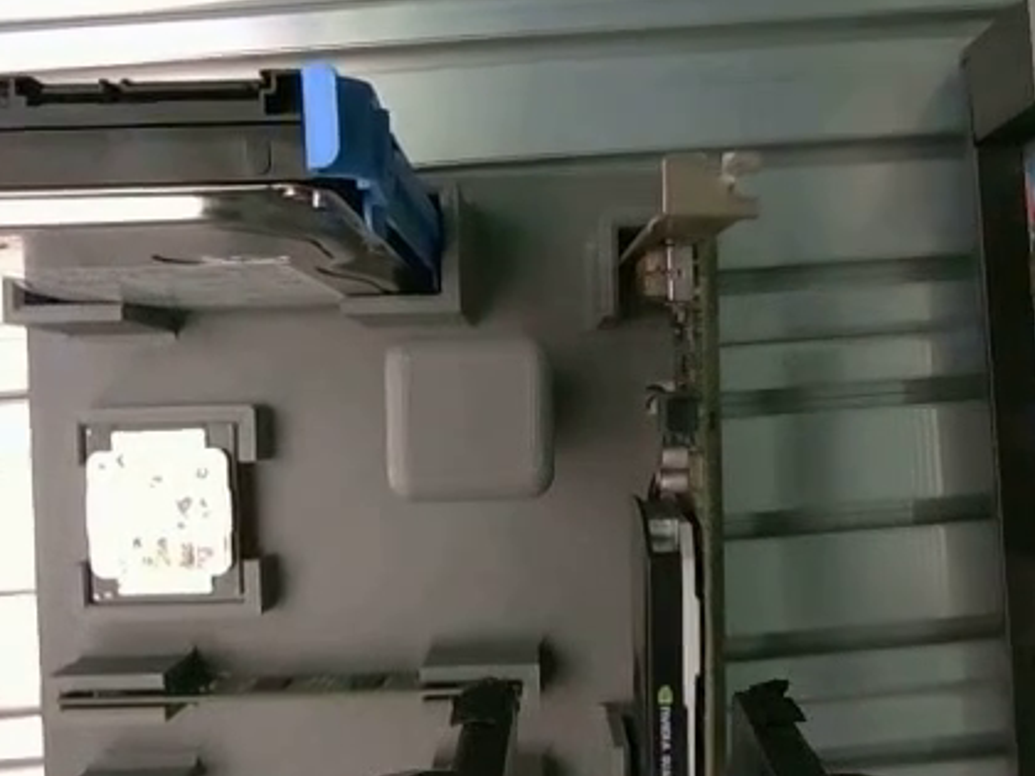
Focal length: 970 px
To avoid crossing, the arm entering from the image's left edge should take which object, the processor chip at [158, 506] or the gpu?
the processor chip
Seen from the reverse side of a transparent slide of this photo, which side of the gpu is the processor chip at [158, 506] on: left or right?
right
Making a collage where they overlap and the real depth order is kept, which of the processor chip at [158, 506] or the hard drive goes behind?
the processor chip
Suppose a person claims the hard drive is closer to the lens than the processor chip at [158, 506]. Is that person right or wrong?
right
